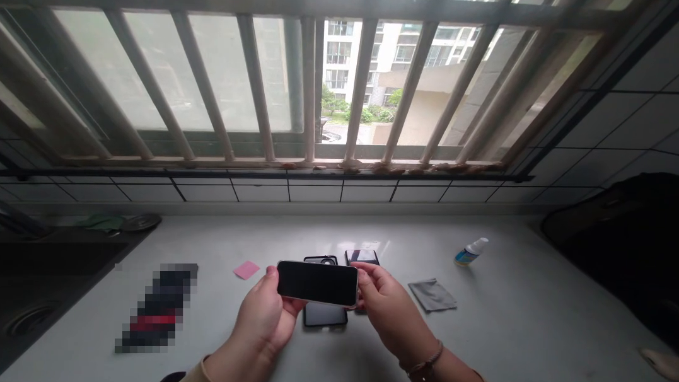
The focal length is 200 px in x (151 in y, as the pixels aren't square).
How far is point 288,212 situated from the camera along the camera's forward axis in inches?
23.37

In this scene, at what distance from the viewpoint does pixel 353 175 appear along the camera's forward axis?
21.59 inches

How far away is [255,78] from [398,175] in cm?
43.3

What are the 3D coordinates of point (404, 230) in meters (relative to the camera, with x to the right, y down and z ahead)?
(0.187, 0.153, 0.602)

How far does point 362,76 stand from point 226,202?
53.0 cm

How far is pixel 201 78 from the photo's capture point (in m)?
0.373

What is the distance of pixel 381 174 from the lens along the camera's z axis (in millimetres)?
550

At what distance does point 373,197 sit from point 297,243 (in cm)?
27.8

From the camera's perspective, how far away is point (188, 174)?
0.493m

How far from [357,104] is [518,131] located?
410 mm

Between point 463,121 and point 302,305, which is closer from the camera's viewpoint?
point 302,305

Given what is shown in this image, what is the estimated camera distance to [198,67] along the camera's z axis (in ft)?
1.198

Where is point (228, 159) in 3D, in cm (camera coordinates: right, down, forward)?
(-28.2, -10.7, 49.2)

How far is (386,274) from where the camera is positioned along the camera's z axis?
328 mm

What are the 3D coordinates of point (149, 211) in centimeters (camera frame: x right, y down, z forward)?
(-55.8, 7.8, 54.3)

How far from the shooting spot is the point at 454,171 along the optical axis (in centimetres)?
57.1

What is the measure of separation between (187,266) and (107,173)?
399 millimetres

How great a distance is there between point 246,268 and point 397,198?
1.548 feet

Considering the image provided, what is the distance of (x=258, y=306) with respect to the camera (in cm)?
26.4
